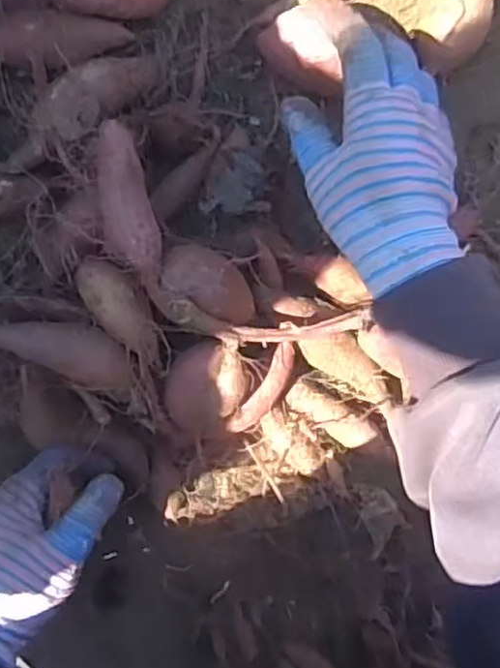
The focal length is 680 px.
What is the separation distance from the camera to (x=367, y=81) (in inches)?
13.52

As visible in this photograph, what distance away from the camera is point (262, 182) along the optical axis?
17.05 inches

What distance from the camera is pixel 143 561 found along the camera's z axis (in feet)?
1.578

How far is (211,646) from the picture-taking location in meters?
0.490

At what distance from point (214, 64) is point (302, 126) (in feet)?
0.415

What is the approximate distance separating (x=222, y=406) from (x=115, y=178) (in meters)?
0.153

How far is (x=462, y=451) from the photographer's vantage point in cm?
31.0

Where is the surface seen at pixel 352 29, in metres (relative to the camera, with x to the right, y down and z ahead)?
(0.053, -0.158, 0.355)

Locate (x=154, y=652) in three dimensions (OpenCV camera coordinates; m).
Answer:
(-0.069, 0.227, 0.488)

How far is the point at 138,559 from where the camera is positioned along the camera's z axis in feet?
1.577

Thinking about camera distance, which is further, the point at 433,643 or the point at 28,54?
the point at 433,643

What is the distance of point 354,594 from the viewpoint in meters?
0.501

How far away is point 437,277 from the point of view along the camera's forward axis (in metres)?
0.325

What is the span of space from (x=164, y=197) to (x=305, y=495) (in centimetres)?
22.8

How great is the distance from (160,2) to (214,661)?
457 mm

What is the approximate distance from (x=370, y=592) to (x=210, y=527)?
0.128 m

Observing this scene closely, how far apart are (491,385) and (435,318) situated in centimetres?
4.3

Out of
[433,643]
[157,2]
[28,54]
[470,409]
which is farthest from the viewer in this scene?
[433,643]

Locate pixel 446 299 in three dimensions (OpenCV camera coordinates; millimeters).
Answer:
(93, -16, 325)

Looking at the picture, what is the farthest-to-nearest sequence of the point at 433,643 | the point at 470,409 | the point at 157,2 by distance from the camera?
the point at 433,643
the point at 157,2
the point at 470,409

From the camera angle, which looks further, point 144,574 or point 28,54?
point 144,574

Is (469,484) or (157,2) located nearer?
(469,484)

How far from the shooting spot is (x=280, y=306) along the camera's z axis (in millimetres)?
449
